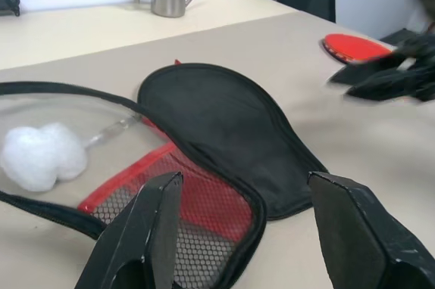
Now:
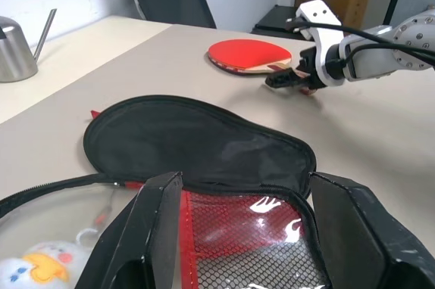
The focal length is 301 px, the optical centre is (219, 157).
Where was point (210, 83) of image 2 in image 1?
[317, 61]
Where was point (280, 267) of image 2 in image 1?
hidden
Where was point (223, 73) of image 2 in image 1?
[332, 58]
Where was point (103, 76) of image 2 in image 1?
[232, 31]
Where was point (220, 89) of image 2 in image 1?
[324, 68]
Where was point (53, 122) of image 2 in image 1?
[189, 50]
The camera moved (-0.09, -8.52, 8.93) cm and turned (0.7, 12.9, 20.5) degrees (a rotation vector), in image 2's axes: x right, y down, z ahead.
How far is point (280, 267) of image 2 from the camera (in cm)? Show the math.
Same point in image 1: hidden, so can't triangulate
Depth by eye ~ 23.4 cm
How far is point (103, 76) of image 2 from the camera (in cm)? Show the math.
Same point in image 1: (232, 31)
Lens distortion: small
Without the rotation = (232, 31) rotated by (-0.7, -12.9, -20.5) degrees = (119, 47)
Parallax in y = 47 - 76 = -29 px
Pixels from centre = 47 - 157 = -110 px
Depth = (focal length * move down - pixels from centre * move ahead) / parallax = (301 * (-8.52) - (-110) * 8.93) / (-29) = (-2564.52 - (-982.3)) / (-29) = -1582.22 / (-29) = 54.6 cm
